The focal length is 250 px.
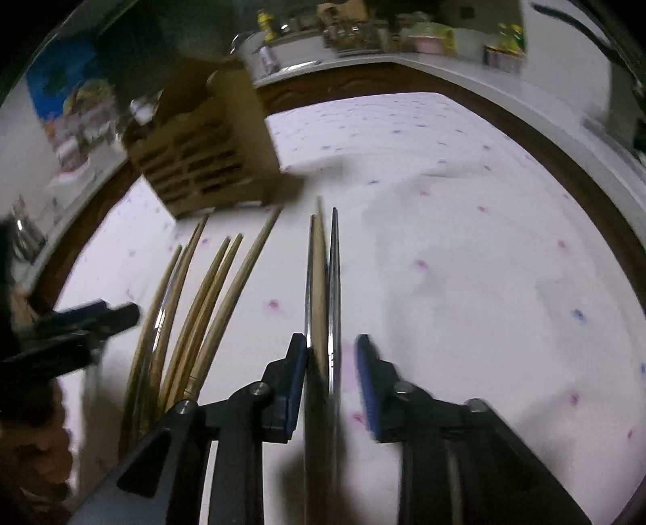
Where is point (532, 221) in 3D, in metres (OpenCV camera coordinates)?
(0.164, -0.045, 0.146)

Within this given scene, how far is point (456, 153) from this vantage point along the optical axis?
0.218m

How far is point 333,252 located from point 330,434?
4.55 inches

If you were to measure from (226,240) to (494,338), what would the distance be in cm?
21.8

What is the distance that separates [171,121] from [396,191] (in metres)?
0.214

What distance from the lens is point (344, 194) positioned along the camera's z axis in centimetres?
21.0

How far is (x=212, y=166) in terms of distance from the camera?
0.664 feet

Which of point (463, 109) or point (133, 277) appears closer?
point (133, 277)

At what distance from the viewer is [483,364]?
0.105 metres

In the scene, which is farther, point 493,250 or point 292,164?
point 292,164

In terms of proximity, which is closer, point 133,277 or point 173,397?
point 173,397

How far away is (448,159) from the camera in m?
0.214

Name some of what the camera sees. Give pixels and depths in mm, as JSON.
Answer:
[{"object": "tablecloth", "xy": [464, 242], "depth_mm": 151}]

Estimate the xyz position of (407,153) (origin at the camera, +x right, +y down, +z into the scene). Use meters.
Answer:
(0.085, -0.132, 0.234)

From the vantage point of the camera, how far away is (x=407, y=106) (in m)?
0.347

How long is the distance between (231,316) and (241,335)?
18 mm

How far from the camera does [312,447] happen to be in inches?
3.89

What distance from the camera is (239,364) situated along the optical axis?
0.449 ft
